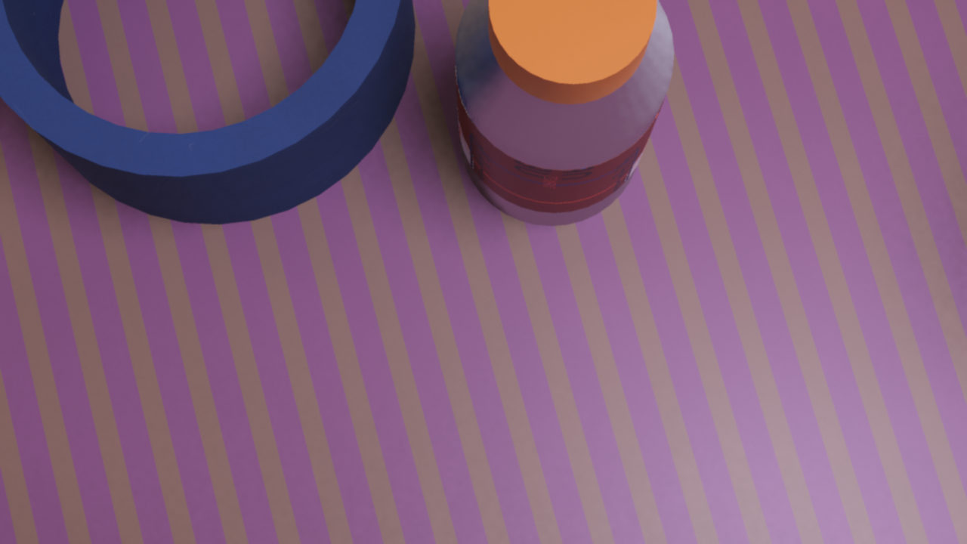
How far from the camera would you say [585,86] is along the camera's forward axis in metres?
0.28

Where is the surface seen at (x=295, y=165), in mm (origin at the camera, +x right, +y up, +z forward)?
(-40, 23, 341)

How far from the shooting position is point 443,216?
1.223 feet

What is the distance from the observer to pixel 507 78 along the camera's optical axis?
0.975 feet

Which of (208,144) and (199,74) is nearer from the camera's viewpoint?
(208,144)

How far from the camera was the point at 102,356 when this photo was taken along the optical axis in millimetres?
367

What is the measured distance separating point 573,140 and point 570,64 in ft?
0.08

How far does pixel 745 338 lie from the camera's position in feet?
1.21

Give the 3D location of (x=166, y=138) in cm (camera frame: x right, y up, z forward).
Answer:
(-6.5, 2.7, 32.6)

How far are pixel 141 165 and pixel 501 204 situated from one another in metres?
0.08

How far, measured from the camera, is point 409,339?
36.8cm

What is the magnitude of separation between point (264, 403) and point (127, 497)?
37mm

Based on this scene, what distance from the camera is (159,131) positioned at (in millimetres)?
376

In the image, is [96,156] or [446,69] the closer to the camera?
[96,156]

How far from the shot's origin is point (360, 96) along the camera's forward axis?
1.096 feet

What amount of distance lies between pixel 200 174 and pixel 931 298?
0.17 meters
